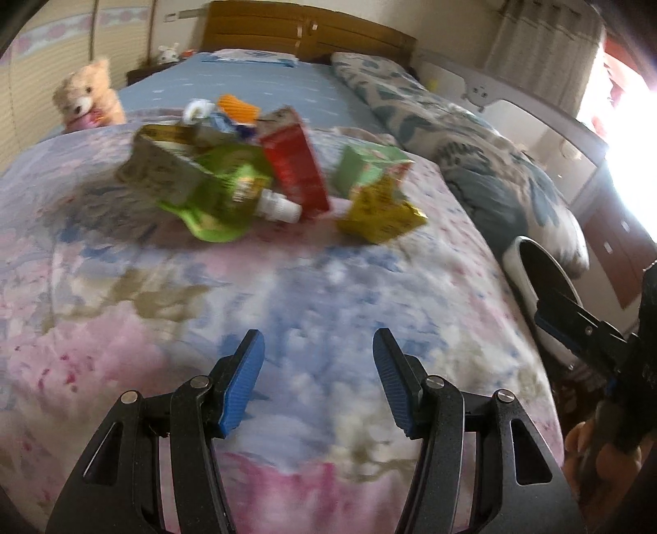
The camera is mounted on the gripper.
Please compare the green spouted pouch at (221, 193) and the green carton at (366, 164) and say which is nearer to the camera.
The green spouted pouch.
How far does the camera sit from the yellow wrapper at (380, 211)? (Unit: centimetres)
18.1 centimetres.
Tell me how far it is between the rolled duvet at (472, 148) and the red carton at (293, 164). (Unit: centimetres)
46.1 centimetres.
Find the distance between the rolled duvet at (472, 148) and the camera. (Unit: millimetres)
414 millimetres.
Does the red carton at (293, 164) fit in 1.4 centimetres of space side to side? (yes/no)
No.
